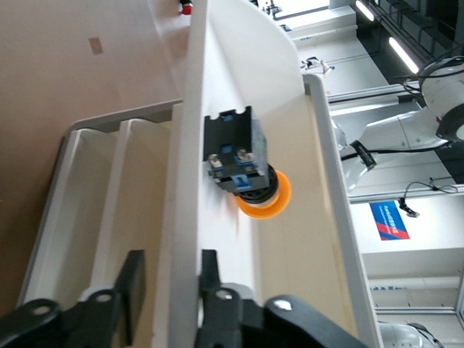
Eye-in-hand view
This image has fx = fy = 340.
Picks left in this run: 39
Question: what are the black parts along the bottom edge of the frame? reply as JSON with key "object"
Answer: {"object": "gripper fingers"}

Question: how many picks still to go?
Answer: 39 picks left

Question: Along the tool's pointing axis, how far past the tip is the spot at (248, 177) in centimeters?
Answer: 4.7 centimetres from the fingertips.

Question: Operator here: in the gripper camera, should I jog up or down to aim at the spot at (248, 177)?
Answer: In the picture, up.

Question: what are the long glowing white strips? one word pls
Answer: Lights

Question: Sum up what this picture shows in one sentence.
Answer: A sideways view from a gripper of pale open containers, with a black block and an orange ring in the larger one and white robot arms in the background.

Question: How far to the side of the end effector does the spot at (248, 177) lie in centimeters?
Answer: Should be 4.4 centimetres right.

